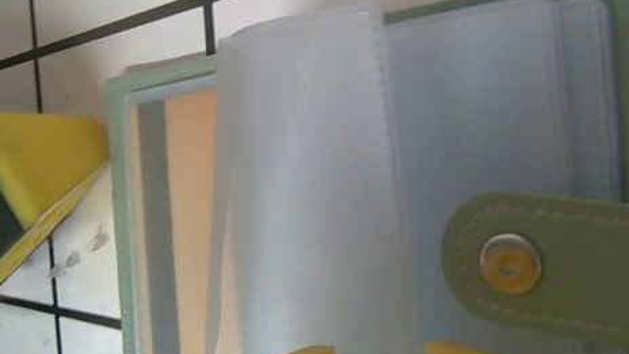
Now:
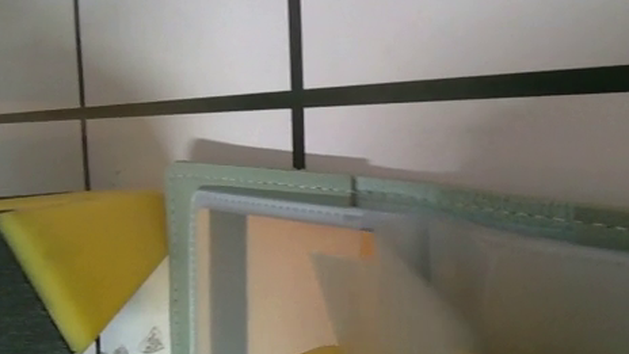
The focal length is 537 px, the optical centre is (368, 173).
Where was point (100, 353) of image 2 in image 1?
[54, 265]
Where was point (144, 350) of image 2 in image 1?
[92, 248]
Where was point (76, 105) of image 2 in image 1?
[30, 47]
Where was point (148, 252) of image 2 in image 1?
[92, 143]
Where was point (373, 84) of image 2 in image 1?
out of view
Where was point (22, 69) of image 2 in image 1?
out of view
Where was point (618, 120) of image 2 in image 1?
out of view
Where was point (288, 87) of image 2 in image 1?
out of view
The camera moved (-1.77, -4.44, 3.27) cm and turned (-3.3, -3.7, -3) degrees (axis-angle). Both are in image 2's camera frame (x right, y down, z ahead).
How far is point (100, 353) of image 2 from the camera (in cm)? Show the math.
Match in image 1: (54, 265)
Lens distortion: small
Without the rotation = (54, 265) rotated by (3.3, 3.7, 3) degrees = (98, 216)
Shift in y = 216 - 353 = -137 px
Pixels from centre = 216 - 173 = 43 px
Depth = (focal length × move down - pixels from centre × move ahead) / shift = (537 × (-4.44) - 43 × 3.27) / (-137) = (-2384.28 - 140.61) / (-137) = -2524.89 / (-137) = 18.4 cm
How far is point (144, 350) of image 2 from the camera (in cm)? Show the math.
Match in image 1: (92, 248)
Lens distortion: small
Without the rotation = (92, 248) rotated by (3.3, 3.7, 3) degrees = (133, 202)
Shift in y = 202 - 350 = -148 px
Pixels from centre = 202 - 173 = 29 px
Depth = (focal length × move down - pixels from centre × move ahead) / shift = (537 × (-4.44) - 29 × 3.27) / (-148) = (-2384.28 - 94.83) / (-148) = -2479.11 / (-148) = 16.8 cm
